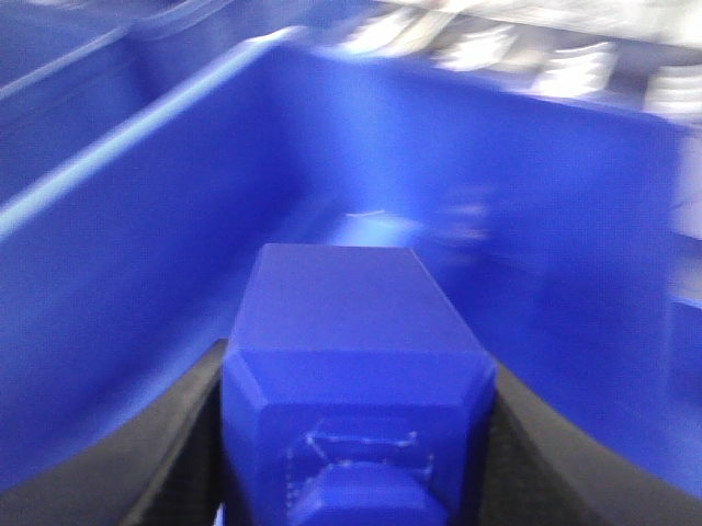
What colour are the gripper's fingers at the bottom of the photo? The gripper's fingers are dark grey.
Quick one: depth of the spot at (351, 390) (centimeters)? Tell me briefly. 8.8 cm from the camera.
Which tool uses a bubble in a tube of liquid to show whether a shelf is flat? A spirit level
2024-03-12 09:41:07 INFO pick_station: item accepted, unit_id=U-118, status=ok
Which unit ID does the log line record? The log line records the unit ID U-118.
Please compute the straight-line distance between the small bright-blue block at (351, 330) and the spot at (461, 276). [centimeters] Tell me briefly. Close to 38.9 cm.
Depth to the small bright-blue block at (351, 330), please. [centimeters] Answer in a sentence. The depth is 10.1 cm.
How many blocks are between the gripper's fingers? There is one block between the fingers.
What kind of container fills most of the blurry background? An open plastic bin with straight sides fills most of the background.
